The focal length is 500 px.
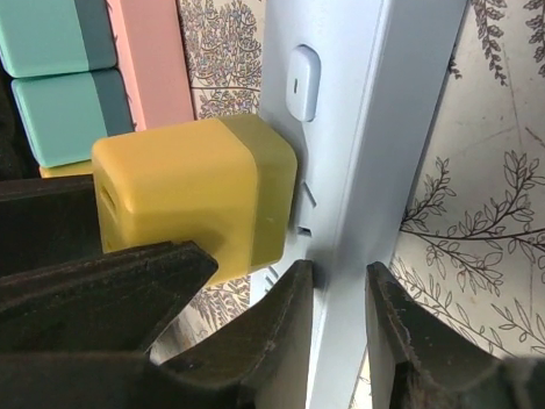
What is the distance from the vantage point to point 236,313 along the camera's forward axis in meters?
0.306

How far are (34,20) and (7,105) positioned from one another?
0.169 m

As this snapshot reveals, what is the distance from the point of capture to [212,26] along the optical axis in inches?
8.79

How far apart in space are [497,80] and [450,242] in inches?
1.85

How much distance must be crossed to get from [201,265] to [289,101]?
0.152ft

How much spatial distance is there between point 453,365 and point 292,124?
0.263ft

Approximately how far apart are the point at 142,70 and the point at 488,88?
17.7 cm

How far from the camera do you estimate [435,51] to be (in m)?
0.109

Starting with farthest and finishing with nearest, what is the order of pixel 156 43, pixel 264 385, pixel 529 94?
pixel 156 43 > pixel 529 94 > pixel 264 385

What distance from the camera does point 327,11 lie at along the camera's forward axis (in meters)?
0.109

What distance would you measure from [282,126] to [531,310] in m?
0.080

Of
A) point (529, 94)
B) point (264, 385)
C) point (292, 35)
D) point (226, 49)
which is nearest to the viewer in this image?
point (264, 385)

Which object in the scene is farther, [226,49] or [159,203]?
[226,49]

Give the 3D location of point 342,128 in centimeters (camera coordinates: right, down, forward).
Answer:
(1.6, -1.8, 11.6)

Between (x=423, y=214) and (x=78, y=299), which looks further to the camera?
(x=423, y=214)

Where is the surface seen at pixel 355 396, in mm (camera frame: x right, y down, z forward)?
(35, 81, 208)

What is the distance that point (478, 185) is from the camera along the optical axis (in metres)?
0.120

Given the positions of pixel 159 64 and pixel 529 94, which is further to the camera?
pixel 159 64

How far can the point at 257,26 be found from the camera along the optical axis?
0.190m

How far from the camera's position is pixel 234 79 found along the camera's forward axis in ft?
0.719

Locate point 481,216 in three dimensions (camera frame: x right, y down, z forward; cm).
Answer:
(5.3, 0.3, 12.2)

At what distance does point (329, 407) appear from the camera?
0.644 feet

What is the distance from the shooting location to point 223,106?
0.775 ft
